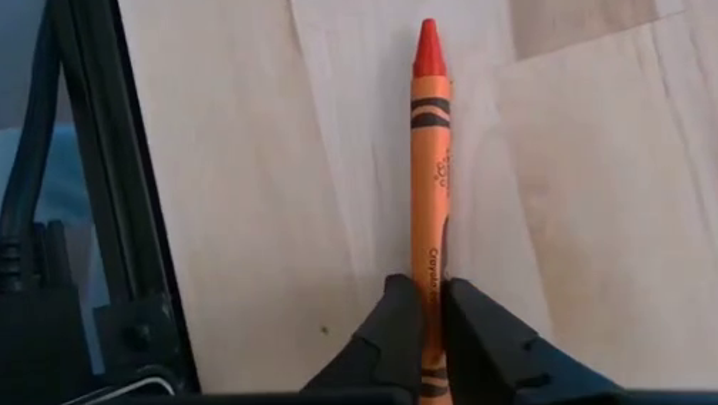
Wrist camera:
<question>In this picture, how far from the camera is the orange crayon at (430,176)? Roughly is fine.</question>
<answer>9cm</answer>
<question>What is the direct line distance between the orange crayon at (430,176) and the spot at pixel (611,274)? Roughly is fine.</question>
<answer>4cm</answer>
<question>Give me the range from the camera to the spot at pixel (22,244). Roughly is fine.</question>
<answer>11cm</answer>
<question>Find the real distance, not the image one, between the spot at pixel (666,93) and the spot at pixel (76,347). Roughly is fine.</question>
<answer>13cm</answer>
<question>How far off is the spot at pixel (611,274) from whoever took this picture? Roughly is fine.</question>
<answer>8cm</answer>
<question>For this image, determine the depth of the spot at pixel (76,347). Roughly is fine.</question>
<answer>10cm</answer>
